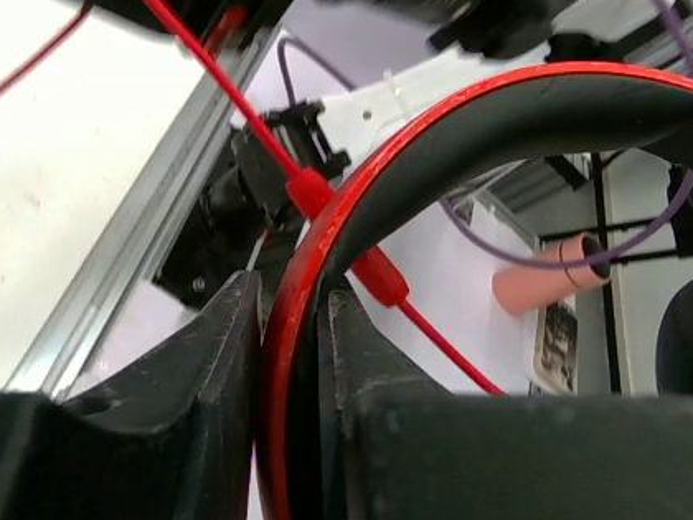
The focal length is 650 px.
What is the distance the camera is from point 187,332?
10.3cm

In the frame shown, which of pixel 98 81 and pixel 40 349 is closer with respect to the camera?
pixel 40 349

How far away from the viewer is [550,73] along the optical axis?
0.133 m

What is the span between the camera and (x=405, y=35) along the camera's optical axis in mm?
751

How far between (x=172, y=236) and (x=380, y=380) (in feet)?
1.559

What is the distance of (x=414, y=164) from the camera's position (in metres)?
0.129

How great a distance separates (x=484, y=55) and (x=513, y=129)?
0.175 meters

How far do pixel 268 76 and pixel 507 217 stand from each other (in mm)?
432

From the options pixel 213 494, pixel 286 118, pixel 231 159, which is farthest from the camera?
pixel 231 159

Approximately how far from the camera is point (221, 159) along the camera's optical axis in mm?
602

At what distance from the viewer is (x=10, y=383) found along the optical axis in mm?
415

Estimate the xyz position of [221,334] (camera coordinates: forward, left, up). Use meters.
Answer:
(0.102, 0.020, -0.012)

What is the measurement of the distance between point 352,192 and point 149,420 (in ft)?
0.214

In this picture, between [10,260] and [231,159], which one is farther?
[231,159]

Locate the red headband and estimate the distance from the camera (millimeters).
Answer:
(543, 108), 139 millimeters

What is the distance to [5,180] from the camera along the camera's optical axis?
1.505 ft

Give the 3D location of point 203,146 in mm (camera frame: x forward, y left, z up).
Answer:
(593, 133, 106)

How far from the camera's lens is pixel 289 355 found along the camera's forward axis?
114mm
